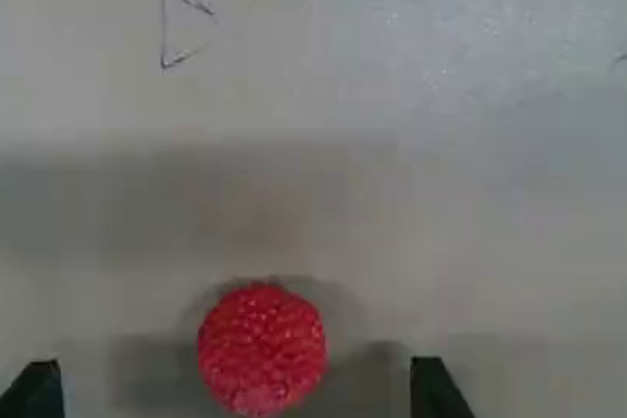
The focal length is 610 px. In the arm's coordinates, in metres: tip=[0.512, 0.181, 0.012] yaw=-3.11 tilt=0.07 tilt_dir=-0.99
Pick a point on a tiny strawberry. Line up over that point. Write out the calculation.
Tiny strawberry: pixel (262, 347)
Going straight down, the gripper lands at: (241, 363)
Gap right in the image ≈ 0.006 m
Gap up in the image ≈ 0.010 m
Image right, in the arm's axes = (cos(yaw), sin(yaw)) = (cos(-3.11), sin(-3.11)) = (-1.000, -0.032)
Image up, in the arm's axes = (-sin(yaw), cos(yaw)) = (0.032, -1.000)
Move = gap right * image right + gap up * image up = 0.006 * (-1.000, -0.032) + 0.010 * (0.032, -1.000) = (-0.006, -0.010) m
New position = tip + move = (0.512, 0.181) + (-0.006, -0.010) = (0.506, 0.171) m
Distance to move = sqrt((-0.006)^2 + (-0.010)^2) = 0.012 m
Lined up already (within 0.02 m)? 0.012 < 0.02, so yes
